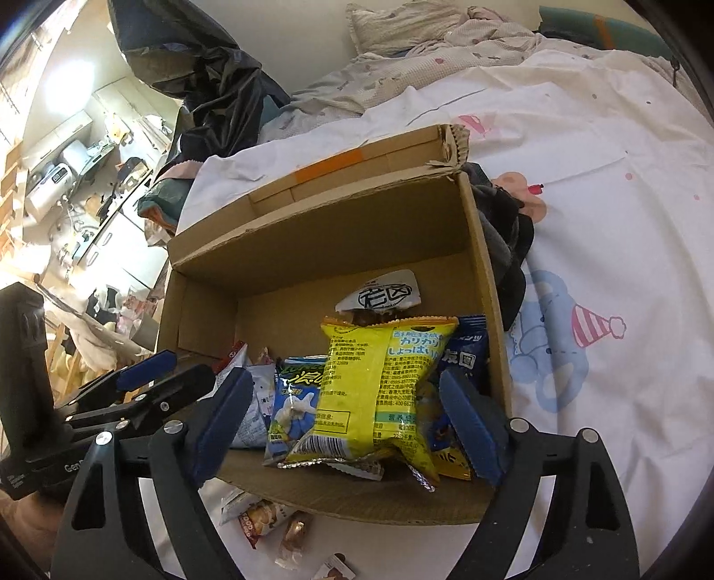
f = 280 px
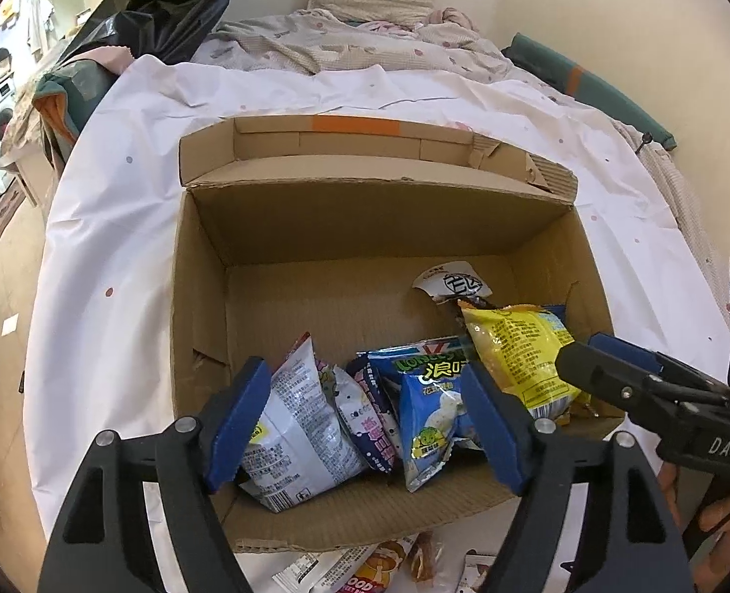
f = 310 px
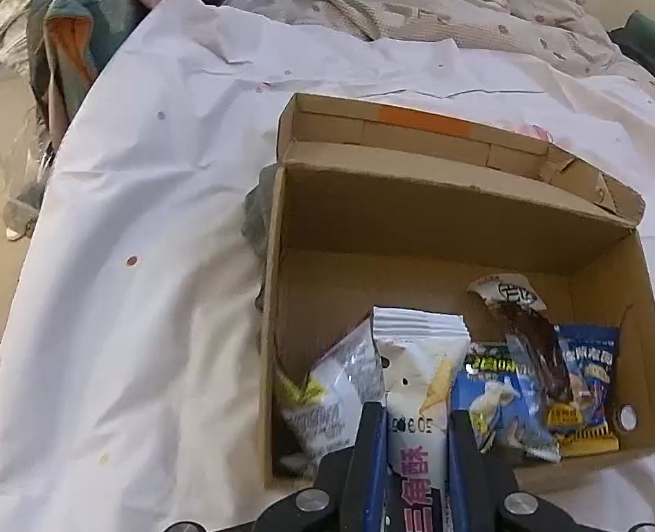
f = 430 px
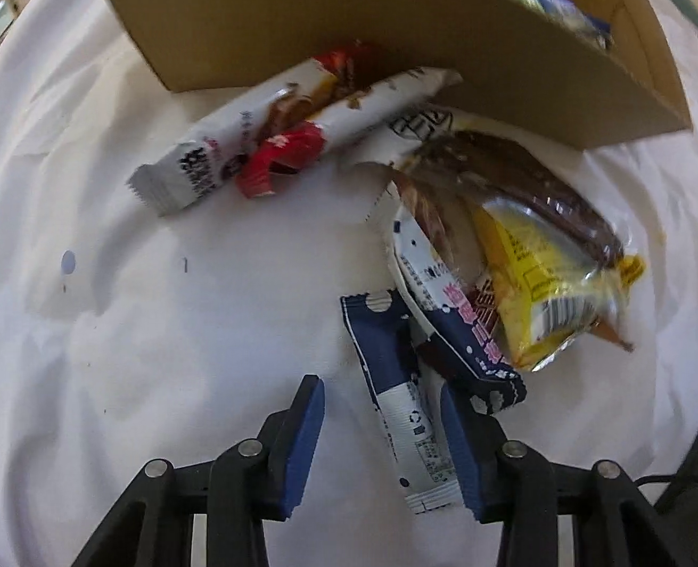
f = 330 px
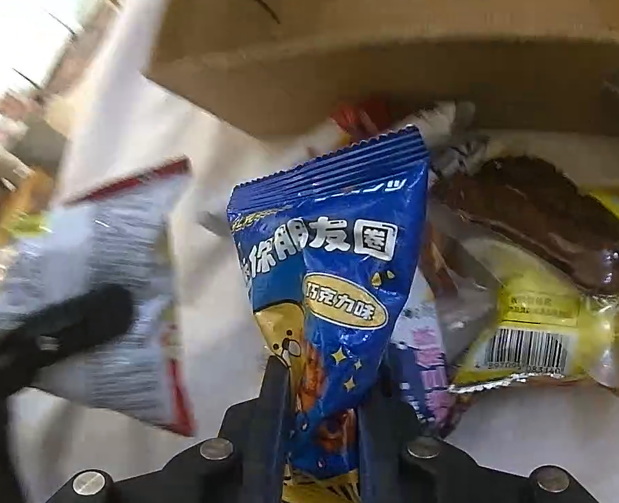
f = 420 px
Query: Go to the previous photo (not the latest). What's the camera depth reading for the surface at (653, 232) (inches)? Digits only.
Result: 6.3
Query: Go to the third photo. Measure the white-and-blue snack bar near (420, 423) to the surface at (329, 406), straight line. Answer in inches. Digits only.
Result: 5.3
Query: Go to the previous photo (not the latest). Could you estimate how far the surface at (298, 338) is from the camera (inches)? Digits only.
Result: 4.6
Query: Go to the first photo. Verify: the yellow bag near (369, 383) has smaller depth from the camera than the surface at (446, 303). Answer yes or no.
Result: yes
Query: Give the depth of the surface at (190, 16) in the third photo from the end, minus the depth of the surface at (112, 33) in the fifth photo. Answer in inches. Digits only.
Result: 3.4
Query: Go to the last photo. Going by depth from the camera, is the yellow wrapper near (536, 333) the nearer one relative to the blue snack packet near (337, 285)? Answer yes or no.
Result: no
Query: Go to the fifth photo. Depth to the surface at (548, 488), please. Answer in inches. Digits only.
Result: 2.4
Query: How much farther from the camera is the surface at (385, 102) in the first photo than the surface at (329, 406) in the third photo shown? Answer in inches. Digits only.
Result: 14.2
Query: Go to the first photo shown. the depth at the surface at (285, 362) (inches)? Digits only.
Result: 9.1
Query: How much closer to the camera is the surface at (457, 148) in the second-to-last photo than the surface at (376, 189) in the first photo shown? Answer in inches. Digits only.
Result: 1.6
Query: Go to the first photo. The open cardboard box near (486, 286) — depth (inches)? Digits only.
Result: 4.7
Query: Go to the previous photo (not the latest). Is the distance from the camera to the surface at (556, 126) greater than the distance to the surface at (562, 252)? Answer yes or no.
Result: yes
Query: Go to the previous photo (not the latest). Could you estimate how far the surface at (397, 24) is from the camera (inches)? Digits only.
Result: 3.6
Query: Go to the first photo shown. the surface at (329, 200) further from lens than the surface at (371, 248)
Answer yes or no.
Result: no
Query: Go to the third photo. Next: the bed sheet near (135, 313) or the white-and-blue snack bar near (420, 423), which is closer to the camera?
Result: white-and-blue snack bar
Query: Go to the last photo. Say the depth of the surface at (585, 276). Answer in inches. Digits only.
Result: 4.5
